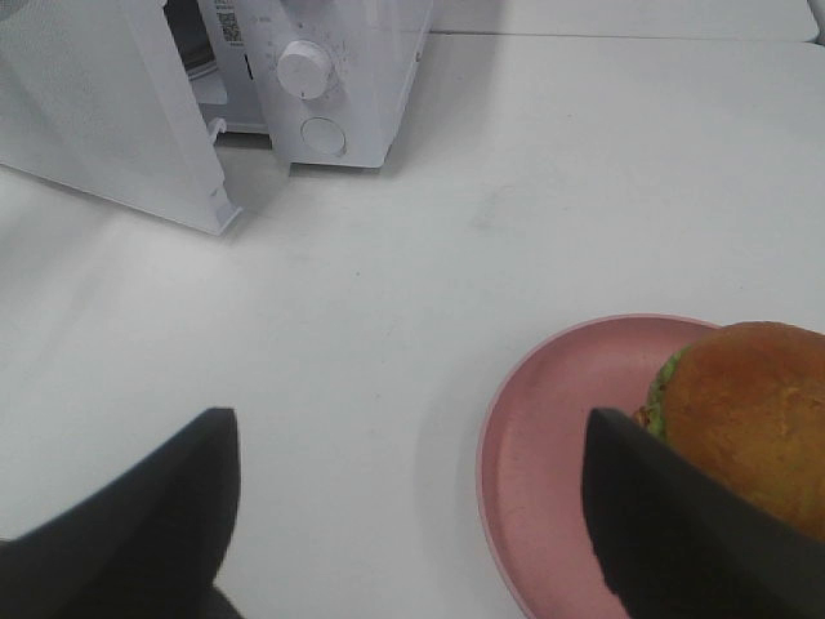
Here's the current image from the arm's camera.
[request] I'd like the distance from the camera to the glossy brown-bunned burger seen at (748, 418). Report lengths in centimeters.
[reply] around 26.8 centimeters
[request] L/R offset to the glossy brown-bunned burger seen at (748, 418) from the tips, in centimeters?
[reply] right: 14.1 centimeters
